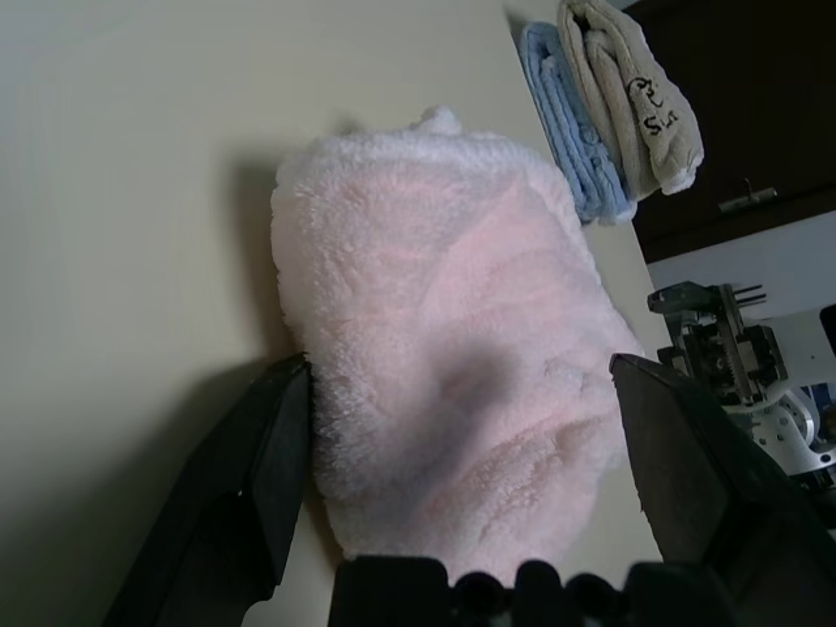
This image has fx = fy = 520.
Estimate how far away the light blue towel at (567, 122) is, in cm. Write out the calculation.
True size ≈ 15.8 cm
Opposite edges: (524, 29), (613, 222)
Size in pixels = sqrt((613 - 524)^2 + (222 - 29)^2) = 213 px
Depth = focal length * true size / size in pixels = 520 * 15.8 / 213 = 38.6 cm
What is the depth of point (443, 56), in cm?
27.8
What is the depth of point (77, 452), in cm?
8.6
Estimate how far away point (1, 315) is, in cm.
8.2
